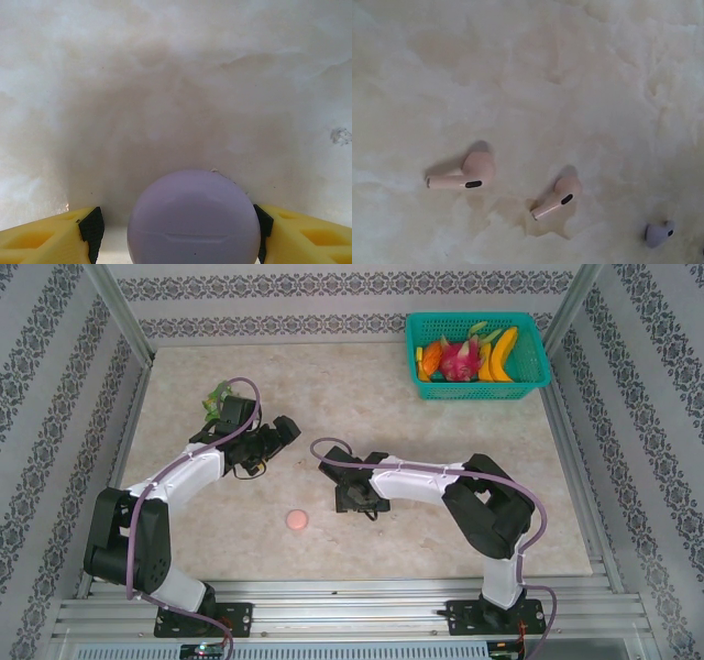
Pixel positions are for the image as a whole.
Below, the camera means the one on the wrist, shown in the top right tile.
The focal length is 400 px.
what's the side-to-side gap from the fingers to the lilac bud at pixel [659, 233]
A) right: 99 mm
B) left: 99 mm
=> A
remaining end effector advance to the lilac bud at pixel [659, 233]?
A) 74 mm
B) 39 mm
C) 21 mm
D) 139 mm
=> D
